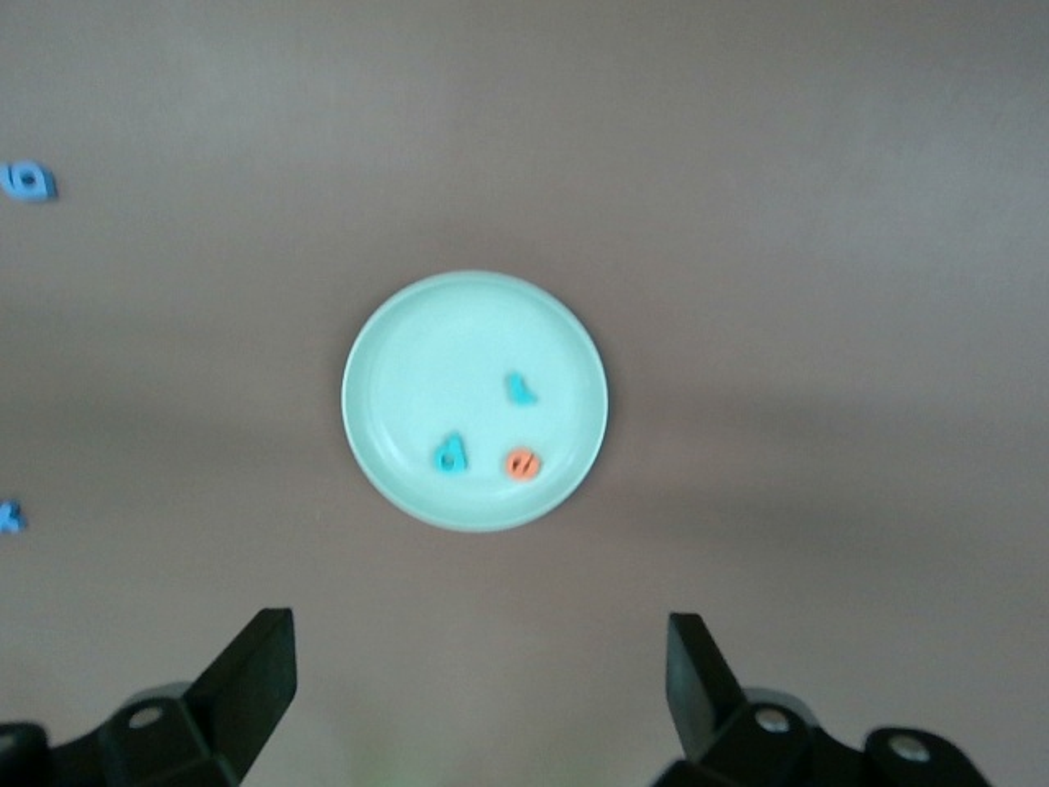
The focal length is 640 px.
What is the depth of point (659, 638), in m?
0.546
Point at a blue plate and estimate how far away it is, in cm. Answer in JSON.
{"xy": [476, 389], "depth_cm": 49.0}
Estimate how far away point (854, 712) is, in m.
0.559
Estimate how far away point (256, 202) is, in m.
0.463
